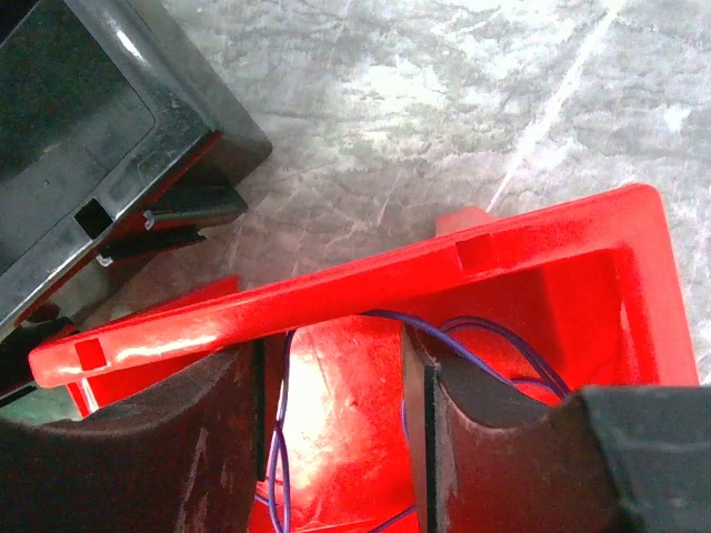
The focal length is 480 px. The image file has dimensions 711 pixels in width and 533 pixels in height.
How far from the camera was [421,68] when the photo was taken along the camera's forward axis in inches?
6.44

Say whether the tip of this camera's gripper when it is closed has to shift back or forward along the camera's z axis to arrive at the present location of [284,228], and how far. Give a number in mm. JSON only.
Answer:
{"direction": "forward", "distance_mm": 31}

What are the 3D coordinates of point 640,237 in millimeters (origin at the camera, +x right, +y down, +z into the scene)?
(52, -5, 87)

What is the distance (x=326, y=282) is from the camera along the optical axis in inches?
3.88

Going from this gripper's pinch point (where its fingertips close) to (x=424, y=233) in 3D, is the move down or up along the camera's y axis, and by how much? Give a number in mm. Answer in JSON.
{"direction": "up", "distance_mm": 30}

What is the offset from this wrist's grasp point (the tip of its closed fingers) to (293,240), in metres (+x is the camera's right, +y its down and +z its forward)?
(-0.019, -0.028, 0.031)

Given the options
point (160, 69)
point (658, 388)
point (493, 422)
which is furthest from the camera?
point (160, 69)

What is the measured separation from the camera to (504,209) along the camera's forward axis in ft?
0.548

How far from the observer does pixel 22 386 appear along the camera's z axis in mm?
157

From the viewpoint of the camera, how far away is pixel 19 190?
19.2 cm

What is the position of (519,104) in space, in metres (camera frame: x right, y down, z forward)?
(0.055, -0.054, 0.161)

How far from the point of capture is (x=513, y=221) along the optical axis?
9.2 cm

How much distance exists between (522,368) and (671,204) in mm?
74

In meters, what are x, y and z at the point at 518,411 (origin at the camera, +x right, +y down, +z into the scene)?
(0.024, 0.022, 0.071)

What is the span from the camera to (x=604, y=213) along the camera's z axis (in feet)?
0.285

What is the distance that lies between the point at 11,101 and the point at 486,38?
180mm

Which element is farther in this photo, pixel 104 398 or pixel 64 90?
pixel 64 90

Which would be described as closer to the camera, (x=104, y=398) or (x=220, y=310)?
(x=220, y=310)

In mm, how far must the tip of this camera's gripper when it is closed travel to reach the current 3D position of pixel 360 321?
31

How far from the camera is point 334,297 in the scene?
0.323 feet

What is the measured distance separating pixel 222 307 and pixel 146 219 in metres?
0.030

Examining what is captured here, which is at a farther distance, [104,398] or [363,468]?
[363,468]

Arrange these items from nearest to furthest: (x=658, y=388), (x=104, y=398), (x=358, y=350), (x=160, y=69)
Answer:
(x=658, y=388), (x=160, y=69), (x=104, y=398), (x=358, y=350)

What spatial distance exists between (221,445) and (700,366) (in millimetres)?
165

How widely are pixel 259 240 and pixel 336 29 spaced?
0.080 meters

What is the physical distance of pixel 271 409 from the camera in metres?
0.127

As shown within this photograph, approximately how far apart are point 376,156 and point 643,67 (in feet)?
0.300
